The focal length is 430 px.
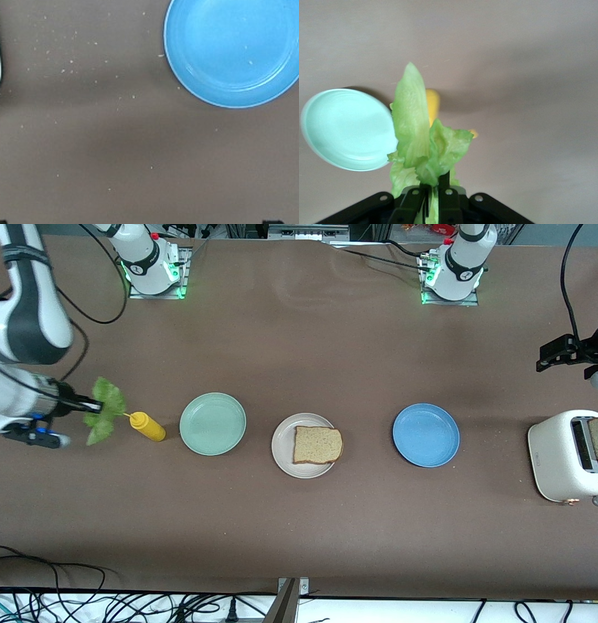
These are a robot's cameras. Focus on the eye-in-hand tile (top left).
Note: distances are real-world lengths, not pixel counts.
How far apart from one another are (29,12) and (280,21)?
331mm

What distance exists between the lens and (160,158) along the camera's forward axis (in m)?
0.617

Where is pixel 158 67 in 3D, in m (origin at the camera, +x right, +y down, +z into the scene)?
(0.012, -0.060, 0.578)

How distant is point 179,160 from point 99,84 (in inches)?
6.18

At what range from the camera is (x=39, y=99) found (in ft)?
1.928

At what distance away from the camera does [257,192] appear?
636 millimetres

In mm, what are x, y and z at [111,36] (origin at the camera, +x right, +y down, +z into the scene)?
(-50, -101, 563)

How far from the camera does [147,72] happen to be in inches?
22.79

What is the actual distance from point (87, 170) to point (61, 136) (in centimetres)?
6.2

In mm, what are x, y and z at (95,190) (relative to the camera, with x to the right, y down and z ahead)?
(-77, 111, 630)

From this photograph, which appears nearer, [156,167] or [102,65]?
[102,65]

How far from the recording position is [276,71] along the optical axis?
571 millimetres

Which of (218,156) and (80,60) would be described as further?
(218,156)

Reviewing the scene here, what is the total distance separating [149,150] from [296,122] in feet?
0.696

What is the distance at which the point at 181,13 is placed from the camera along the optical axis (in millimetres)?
543

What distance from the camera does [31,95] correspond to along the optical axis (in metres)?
0.585

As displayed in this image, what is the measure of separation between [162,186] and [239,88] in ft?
0.594

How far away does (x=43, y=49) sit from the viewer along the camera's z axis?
22.30 inches

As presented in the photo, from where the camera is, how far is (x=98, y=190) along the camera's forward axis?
0.630m

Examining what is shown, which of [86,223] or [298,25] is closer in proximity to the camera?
[298,25]

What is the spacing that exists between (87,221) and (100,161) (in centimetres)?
9.5
